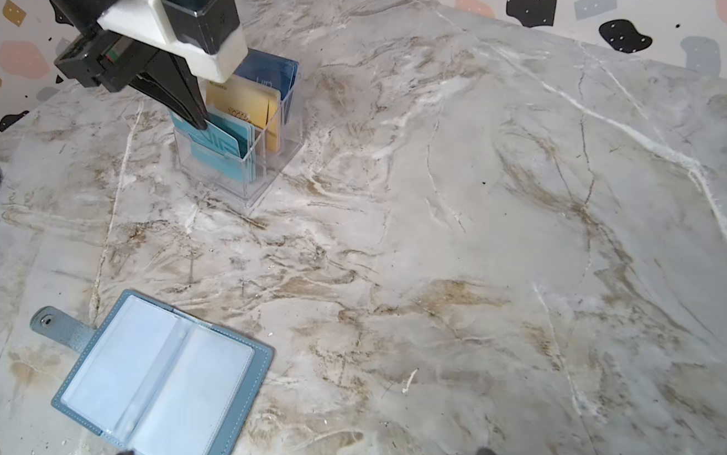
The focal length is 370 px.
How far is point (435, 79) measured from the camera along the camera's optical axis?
0.439 m

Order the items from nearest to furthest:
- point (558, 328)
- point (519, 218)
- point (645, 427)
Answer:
point (645, 427), point (558, 328), point (519, 218)

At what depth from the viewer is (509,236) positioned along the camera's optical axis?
325mm

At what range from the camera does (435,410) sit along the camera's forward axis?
9.91 inches

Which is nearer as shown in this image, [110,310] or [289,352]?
[289,352]

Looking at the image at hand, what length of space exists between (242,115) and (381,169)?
0.146 metres

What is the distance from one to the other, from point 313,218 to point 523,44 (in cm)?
30.4

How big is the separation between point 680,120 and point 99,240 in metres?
0.553

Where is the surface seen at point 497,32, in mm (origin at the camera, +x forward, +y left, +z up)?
(476, -147, 205)

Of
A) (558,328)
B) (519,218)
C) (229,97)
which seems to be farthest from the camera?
(229,97)

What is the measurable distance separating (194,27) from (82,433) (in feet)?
0.923

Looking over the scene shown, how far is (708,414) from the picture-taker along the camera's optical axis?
0.250 metres

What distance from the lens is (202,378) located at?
256 mm

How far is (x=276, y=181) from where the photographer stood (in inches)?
14.70

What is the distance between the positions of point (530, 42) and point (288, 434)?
44.9 cm

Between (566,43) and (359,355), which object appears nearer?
(359,355)

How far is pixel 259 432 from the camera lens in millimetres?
243

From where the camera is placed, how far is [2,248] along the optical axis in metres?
0.347

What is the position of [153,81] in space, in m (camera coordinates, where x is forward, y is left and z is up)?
(0.287, 0.172, 0.111)

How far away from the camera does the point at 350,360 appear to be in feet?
0.889

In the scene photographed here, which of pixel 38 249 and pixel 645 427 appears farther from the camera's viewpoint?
pixel 38 249

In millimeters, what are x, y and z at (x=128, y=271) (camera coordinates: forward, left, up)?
(323, 226, -39)

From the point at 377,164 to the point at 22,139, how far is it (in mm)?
483
